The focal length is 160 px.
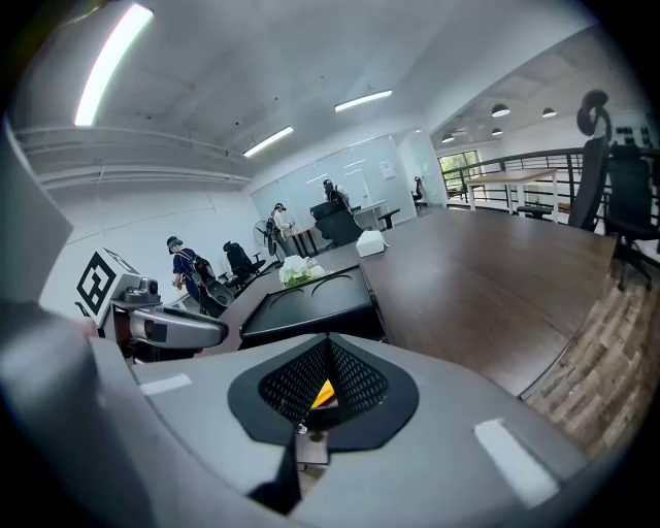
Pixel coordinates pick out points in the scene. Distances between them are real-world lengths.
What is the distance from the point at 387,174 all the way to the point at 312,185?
193.9 cm

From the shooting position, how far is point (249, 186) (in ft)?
12.843

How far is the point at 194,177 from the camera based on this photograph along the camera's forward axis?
2304 mm

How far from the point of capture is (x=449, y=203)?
3.616m

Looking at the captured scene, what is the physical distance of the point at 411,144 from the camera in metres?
3.628

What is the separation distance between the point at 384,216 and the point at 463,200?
3.655 meters

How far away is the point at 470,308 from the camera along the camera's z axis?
188mm

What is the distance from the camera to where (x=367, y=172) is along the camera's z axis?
142.90 inches

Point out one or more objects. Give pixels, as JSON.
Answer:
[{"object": "yellow handle", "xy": [322, 393]}]

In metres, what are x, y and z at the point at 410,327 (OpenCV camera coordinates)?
(0.125, 0.109, 0.217)

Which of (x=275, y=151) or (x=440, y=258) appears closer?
(x=440, y=258)

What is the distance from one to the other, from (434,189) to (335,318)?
5110mm

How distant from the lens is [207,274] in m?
1.869

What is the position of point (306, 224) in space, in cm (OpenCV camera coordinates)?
(-63.9, -89.1, 405.8)

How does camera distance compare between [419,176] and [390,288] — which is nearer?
[390,288]

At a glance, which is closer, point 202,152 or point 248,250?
point 202,152

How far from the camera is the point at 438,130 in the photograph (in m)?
2.965

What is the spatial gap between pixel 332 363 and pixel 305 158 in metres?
4.445
